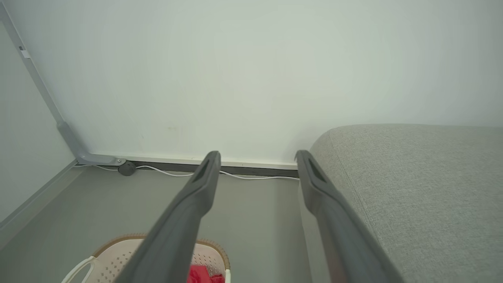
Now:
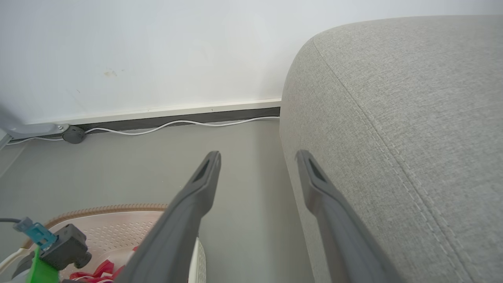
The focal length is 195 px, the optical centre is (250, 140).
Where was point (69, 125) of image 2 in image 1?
[126, 160]
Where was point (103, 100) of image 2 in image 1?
[159, 145]
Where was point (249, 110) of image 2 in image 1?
[273, 169]
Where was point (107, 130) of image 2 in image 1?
[154, 169]
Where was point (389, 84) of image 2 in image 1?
[376, 178]
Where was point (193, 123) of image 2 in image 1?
[224, 173]
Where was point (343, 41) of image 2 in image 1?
[350, 140]
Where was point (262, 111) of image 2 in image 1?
[283, 171]
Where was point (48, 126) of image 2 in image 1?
[110, 158]
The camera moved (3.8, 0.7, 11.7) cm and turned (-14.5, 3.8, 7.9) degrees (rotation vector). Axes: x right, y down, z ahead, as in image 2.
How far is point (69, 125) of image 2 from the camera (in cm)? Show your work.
Same point in image 1: (126, 160)
Lens distortion: too large to triangulate
Estimated depth ≈ 55.4 cm
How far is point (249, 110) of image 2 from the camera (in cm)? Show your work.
Same point in image 1: (273, 169)
Lens distortion: small
Without the rotation = (273, 169) rotated by (14.5, -3.8, -7.9) degrees = (260, 117)
Parallax in x = 260 - 249 = 11 px
Pixels from centre = 260 - 250 = 10 px
Depth = (focal length × move right - pixels from centre × move ahead) / parallax = (195 × 3.8 - 10 × 11.7) / 11 = (741 - 117) / 11 = 624 / 11 = 56.7 cm
